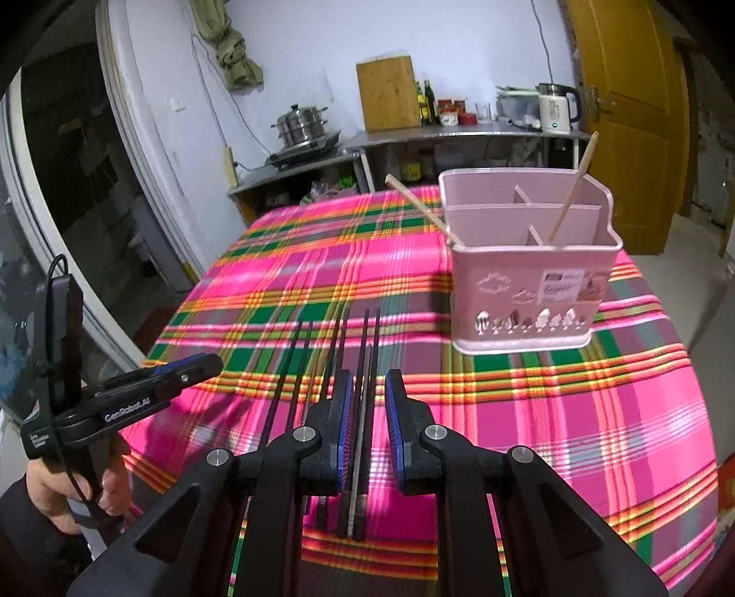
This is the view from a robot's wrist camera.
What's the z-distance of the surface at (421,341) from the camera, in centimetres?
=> The surface at (421,341) sits about 27.5 cm away.
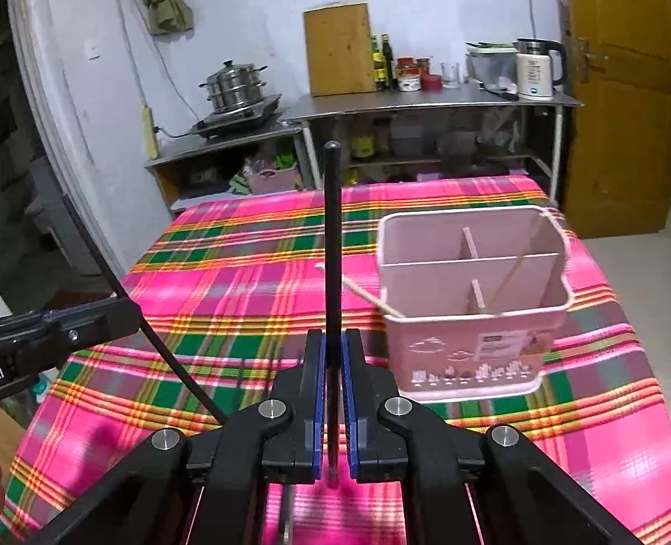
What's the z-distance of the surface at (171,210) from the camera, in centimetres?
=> The surface at (171,210) sits about 150.6 cm away.
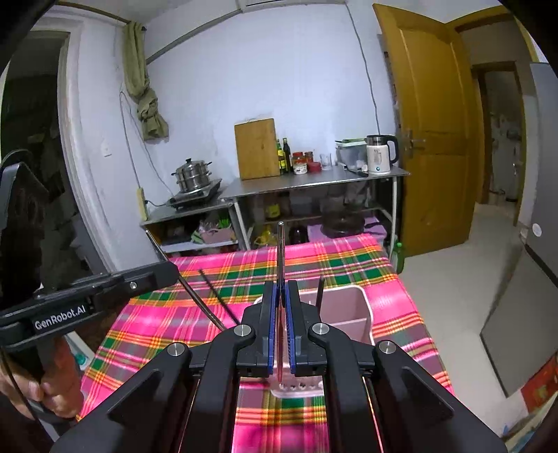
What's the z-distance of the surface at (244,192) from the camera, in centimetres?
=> The surface at (244,192) sits about 128.6 cm away.
